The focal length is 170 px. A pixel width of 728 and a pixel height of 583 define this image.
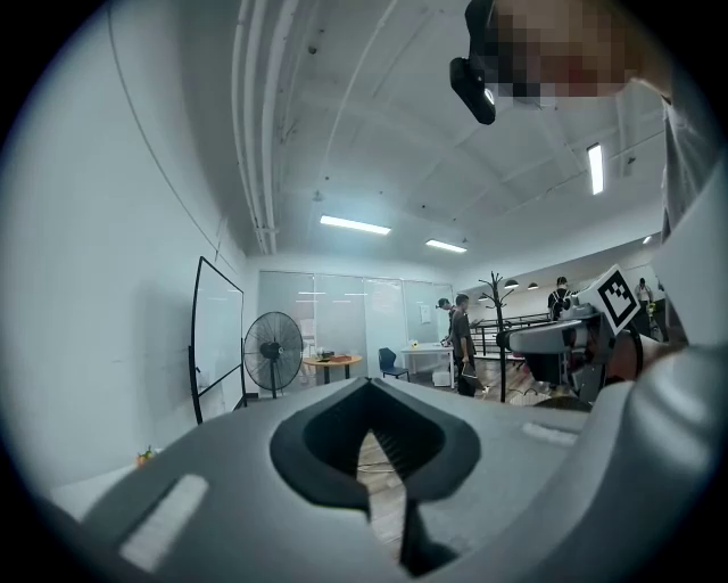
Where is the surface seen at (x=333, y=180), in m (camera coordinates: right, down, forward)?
(-0.527, -1.928, 2.600)

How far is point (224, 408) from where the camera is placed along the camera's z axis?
1.494 metres

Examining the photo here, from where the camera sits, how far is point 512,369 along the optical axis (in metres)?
2.822

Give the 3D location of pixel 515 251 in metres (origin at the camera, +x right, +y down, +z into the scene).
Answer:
(3.968, -1.123, 3.609)

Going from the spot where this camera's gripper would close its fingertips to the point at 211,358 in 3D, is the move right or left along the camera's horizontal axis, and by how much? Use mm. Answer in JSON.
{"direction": "left", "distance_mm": 1136}

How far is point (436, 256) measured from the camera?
499.8cm

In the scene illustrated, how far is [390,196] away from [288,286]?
8.596ft

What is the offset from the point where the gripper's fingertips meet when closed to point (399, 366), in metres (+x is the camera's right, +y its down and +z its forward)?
(0.780, 1.580, 3.564)

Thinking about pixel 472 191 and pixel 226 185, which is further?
pixel 472 191

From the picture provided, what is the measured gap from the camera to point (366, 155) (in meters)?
2.188

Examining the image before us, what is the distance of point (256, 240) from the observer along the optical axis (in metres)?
2.971

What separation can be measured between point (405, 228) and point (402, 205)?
2.746 feet

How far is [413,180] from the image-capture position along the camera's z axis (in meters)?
2.700

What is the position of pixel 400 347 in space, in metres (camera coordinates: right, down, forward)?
(0.831, 1.250, 3.823)

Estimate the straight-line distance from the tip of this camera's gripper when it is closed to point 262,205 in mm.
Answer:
2501

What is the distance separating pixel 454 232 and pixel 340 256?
3247 millimetres

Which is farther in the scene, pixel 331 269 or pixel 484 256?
pixel 484 256

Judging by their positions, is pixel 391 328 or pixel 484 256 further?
pixel 484 256

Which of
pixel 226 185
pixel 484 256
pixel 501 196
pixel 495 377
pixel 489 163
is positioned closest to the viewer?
pixel 226 185

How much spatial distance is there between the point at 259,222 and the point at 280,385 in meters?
2.081

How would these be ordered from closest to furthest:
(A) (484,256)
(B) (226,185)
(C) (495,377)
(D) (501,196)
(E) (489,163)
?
(B) (226,185)
(E) (489,163)
(C) (495,377)
(D) (501,196)
(A) (484,256)

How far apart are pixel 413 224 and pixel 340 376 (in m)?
3.782

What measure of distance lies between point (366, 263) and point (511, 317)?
4683 millimetres

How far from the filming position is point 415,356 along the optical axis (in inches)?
154.20

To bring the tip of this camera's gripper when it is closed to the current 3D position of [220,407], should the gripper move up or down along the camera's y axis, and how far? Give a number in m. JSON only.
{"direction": "down", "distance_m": 1.235}

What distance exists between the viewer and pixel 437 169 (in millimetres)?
2442

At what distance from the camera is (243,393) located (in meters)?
1.659
